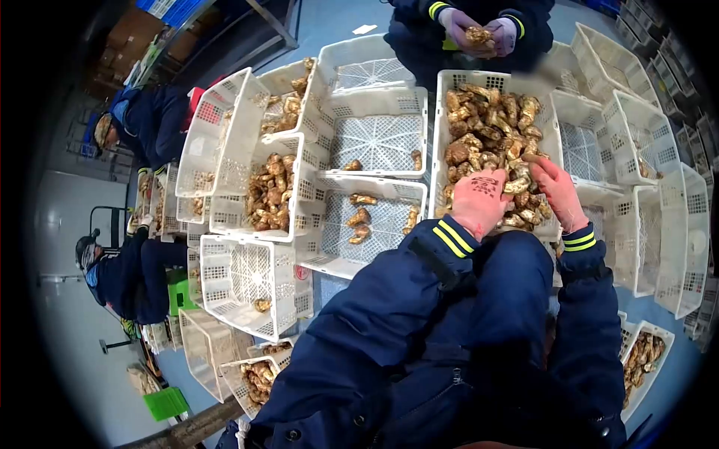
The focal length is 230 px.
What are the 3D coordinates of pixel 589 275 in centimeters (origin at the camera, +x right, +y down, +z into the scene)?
(33.6, 8.1, 23.8)

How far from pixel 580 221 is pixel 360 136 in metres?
0.88

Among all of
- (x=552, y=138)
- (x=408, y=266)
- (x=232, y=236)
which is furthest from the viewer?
(x=232, y=236)

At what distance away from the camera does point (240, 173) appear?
2.248ft

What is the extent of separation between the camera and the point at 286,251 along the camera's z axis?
31.56 inches

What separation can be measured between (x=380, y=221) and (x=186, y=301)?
130.6 cm

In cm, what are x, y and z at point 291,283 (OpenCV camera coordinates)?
(-31.4, 21.7, 79.5)

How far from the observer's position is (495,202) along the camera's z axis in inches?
11.63

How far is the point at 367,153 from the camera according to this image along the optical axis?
932 mm

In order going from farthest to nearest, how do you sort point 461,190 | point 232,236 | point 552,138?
point 232,236 > point 552,138 > point 461,190

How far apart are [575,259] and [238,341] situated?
4.410ft

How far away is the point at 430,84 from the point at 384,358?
0.82 metres

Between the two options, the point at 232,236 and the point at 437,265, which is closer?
the point at 437,265

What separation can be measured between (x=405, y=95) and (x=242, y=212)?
858 millimetres

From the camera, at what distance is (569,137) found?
2.196 feet

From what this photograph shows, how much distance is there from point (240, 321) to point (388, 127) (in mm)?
1020

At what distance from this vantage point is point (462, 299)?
394mm

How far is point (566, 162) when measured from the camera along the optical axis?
2.235 feet

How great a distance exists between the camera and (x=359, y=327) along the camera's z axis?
279 millimetres

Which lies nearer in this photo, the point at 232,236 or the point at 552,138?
the point at 552,138

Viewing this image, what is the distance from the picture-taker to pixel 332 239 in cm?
96.2

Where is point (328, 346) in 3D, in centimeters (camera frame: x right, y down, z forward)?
(-5.5, 14.1, 23.5)
